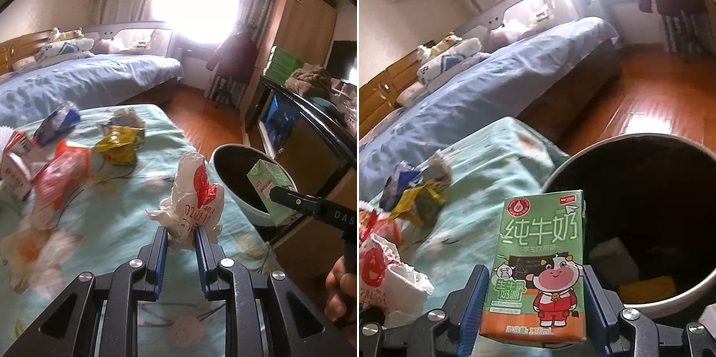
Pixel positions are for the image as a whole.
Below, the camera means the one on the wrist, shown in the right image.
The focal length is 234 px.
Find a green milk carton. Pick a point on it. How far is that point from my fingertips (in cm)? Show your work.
Where the fingertips would meet: pixel (532, 275), depth: about 12.9 cm
Green milk carton: pixel (539, 269), depth: about 10.7 cm
Forward = object depth - fingertip depth = 10.7 - 12.9 = -2.2 cm
Right of the fingertips: about 0.3 cm
Down from the fingertips: about -0.9 cm
Straight-line distance = sqrt(forward^2 + right^2 + down^2) = sqrt((-2.2)^2 + 0.3^2 + (-0.9)^2) = 2.4 cm
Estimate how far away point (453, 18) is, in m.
2.26
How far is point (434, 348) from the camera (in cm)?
6.0
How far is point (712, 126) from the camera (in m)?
0.79
